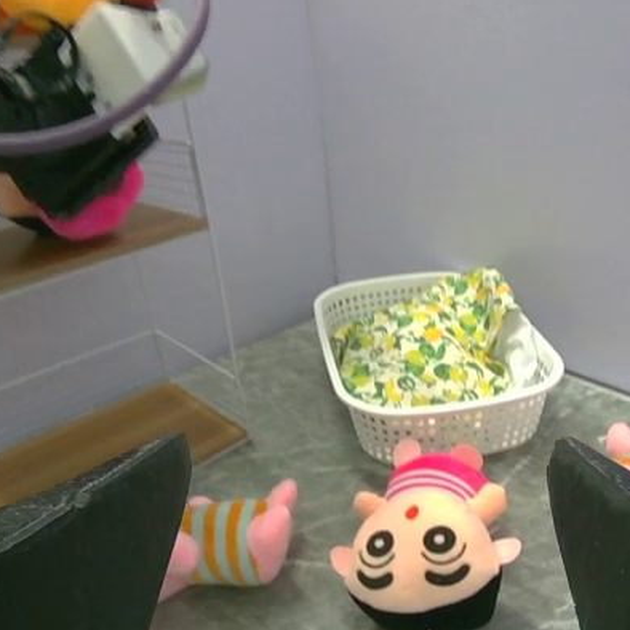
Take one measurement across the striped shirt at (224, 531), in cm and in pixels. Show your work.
Real size ~ 6.3 cm
Opposite edges: (224, 502), (224, 584)
Apparent size = 584 - 502 = 82 px
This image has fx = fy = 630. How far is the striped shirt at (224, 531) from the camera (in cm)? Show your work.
Distance = focal length * real size / apparent size = 630 * 6.3 / 82 = 48.4 cm
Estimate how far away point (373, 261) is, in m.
1.00
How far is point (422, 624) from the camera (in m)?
0.44
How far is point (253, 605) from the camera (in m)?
0.51
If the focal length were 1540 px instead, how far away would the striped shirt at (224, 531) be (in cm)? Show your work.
Distance = focal length * real size / apparent size = 1540 * 6.3 / 82 = 118.3 cm
